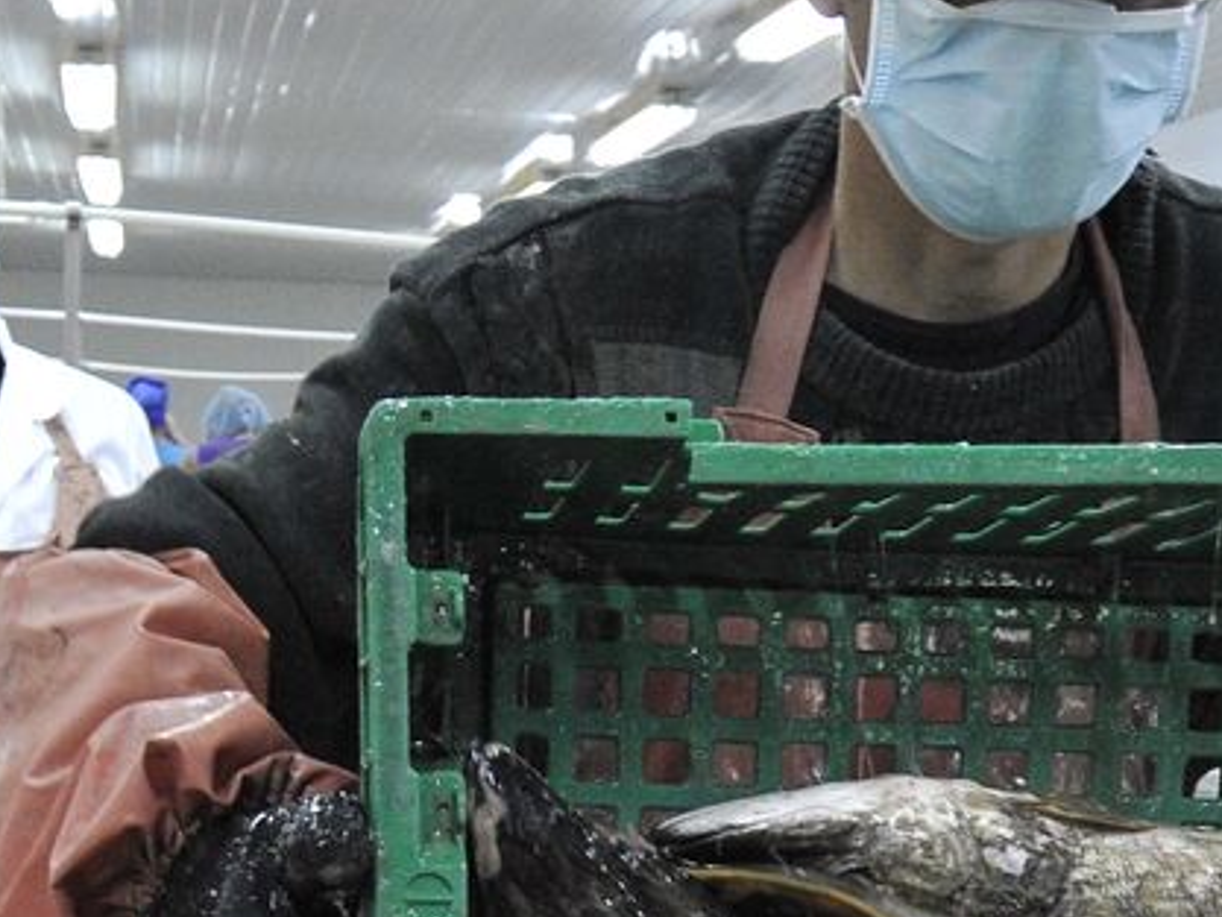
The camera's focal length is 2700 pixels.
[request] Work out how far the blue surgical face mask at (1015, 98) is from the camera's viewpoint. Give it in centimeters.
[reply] Maybe 111.5 cm.
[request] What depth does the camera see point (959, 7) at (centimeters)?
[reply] The camera is 110.5 cm from point (959, 7).
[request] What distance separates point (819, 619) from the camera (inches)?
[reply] It's roughly 37.7 in from the lens.
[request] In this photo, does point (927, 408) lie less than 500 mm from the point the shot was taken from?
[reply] No.
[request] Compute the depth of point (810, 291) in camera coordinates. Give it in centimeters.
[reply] Roughly 118.6 cm.
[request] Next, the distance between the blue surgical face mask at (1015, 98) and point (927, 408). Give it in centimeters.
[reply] 13.7 cm or so.
